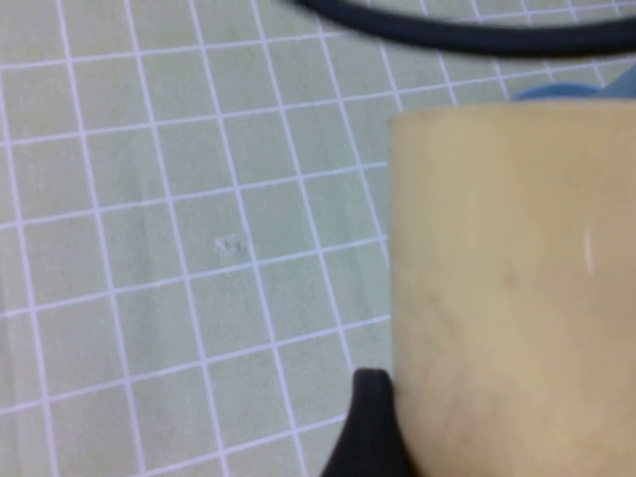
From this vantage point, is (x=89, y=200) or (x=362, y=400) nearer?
(x=362, y=400)

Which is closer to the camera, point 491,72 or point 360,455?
point 360,455

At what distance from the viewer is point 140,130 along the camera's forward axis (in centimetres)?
36.4

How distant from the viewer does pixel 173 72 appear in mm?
380

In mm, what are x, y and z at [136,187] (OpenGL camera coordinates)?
(-102, 35, -354)

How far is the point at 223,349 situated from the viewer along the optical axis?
13.26 inches

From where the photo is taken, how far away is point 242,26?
1.315 feet

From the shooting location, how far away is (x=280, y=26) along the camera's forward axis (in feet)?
1.34

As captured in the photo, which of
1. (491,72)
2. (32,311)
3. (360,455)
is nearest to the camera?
(360,455)

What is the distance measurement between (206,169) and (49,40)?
12.4cm

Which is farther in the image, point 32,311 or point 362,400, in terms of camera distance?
point 32,311

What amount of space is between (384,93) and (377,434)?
1.145ft

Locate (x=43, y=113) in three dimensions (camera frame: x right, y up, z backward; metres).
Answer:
(-0.157, 0.078, -0.355)

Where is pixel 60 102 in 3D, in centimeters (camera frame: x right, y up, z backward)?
(-14.9, 8.6, -35.9)

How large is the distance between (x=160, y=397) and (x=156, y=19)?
23.7 centimetres

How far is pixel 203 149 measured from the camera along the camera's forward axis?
0.37 metres

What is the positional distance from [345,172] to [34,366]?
211 mm

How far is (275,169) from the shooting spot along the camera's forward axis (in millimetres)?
376

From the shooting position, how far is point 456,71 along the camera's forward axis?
0.43 meters

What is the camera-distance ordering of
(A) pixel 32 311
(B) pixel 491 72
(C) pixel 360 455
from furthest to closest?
1. (B) pixel 491 72
2. (A) pixel 32 311
3. (C) pixel 360 455

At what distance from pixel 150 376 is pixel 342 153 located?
181 millimetres

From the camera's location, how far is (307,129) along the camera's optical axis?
0.39 meters

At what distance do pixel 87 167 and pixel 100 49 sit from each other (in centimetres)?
8.0
